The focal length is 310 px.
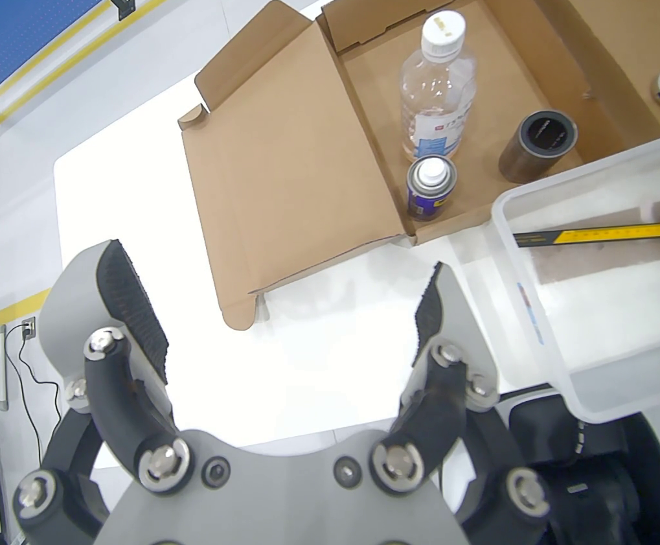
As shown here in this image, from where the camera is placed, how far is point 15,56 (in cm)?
169.2

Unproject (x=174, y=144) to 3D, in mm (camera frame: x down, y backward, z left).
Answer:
(-216, -483, 262)

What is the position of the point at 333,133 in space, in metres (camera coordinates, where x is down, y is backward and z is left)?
(-0.166, -0.364, -0.004)

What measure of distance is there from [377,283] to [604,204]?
10.21 inches

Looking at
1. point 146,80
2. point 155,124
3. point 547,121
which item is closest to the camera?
point 547,121

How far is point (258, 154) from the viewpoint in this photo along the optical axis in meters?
0.41

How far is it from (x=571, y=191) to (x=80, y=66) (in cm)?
266.5

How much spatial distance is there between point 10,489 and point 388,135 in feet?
8.62

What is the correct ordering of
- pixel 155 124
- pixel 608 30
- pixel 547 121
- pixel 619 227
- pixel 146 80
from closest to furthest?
pixel 547 121, pixel 619 227, pixel 608 30, pixel 155 124, pixel 146 80

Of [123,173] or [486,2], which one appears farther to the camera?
[123,173]

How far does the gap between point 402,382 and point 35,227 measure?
2.26 meters

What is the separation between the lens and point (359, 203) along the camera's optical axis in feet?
1.15

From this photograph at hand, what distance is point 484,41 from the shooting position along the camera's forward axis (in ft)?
1.27

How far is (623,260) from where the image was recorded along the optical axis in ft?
1.12

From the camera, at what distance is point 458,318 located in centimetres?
10.4

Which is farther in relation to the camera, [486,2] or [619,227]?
[486,2]

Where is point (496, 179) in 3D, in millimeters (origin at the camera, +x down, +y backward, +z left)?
(-109, -375, -195)

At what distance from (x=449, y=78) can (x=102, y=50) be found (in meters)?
2.46

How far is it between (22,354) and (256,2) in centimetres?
234.2

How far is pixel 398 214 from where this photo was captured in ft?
1.08

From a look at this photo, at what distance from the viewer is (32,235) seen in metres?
1.60

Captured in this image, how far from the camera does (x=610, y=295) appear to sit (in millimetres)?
344

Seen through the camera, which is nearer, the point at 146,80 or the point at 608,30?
the point at 608,30
